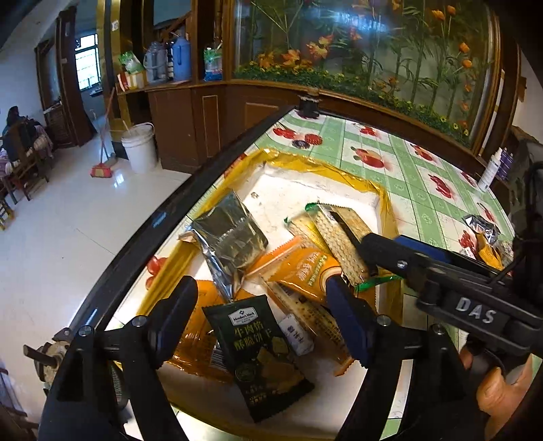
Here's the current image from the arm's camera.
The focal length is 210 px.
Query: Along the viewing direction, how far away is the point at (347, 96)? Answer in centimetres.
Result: 99.4
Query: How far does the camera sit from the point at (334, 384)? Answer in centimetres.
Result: 12.0
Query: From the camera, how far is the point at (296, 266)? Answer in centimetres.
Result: 15.2
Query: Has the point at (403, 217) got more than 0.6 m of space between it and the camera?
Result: No.
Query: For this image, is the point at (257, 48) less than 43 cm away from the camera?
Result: No.
